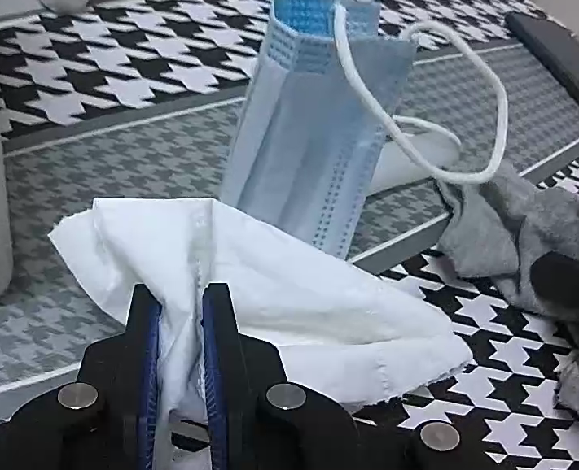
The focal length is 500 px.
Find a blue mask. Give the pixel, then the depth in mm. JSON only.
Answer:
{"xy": [306, 132], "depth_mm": 142}

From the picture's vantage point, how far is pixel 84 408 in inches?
2.95

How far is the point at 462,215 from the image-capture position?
0.21 metres

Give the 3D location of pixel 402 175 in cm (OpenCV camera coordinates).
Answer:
(5.3, -2.6, 22.8)

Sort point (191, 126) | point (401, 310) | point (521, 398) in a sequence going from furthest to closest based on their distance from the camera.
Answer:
point (191, 126), point (521, 398), point (401, 310)

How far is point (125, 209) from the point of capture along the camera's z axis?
0.402ft

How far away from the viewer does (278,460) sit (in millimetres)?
75

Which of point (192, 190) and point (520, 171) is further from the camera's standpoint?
point (520, 171)

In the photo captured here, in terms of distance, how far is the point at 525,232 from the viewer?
197 mm

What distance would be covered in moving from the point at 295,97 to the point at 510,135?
207 millimetres

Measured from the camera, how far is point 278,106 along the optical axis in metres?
0.13

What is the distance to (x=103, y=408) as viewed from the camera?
7.7 centimetres

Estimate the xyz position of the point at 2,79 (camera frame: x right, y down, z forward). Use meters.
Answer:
(-0.148, -0.080, 0.221)

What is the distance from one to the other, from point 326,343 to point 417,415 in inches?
1.95

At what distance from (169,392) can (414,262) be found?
0.12 meters

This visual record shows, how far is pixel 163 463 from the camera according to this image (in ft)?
0.44

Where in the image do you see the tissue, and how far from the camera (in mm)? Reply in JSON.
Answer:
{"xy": [257, 287], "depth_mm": 136}

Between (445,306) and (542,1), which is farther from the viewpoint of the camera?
(542,1)

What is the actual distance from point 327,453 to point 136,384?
0.04 m
